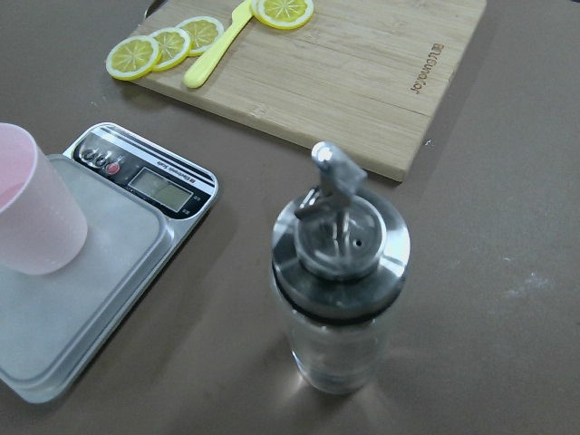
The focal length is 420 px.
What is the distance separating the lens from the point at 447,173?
35.5 cm

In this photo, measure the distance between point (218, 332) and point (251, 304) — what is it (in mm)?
30

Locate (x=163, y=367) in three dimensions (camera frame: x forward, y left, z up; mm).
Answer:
(296, 90, -107)

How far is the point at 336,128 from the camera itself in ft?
1.21

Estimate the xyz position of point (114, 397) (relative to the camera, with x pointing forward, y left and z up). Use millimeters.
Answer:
(289, 122, -125)

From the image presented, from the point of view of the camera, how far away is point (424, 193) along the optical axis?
348 millimetres

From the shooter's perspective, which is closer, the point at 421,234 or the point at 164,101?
the point at 421,234

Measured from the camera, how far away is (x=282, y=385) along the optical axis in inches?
11.20

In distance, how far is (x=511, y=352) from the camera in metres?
0.28

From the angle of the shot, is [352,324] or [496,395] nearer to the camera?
[352,324]

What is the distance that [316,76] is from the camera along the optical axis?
40.0 centimetres

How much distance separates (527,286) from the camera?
0.997ft

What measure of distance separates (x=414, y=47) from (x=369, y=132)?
0.377 feet

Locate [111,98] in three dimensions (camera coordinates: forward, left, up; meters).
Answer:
(0.431, 0.184, 0.121)

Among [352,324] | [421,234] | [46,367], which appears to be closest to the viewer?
[352,324]

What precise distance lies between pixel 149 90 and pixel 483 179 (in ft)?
1.09

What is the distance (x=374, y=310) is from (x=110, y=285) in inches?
8.26

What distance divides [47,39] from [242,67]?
253 millimetres

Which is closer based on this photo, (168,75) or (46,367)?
(46,367)

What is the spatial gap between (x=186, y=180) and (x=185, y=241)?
0.165ft

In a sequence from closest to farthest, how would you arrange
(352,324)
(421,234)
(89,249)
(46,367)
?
1. (352,324)
2. (46,367)
3. (89,249)
4. (421,234)

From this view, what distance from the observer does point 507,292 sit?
0.994 ft

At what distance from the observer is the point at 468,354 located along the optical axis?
0.934 feet
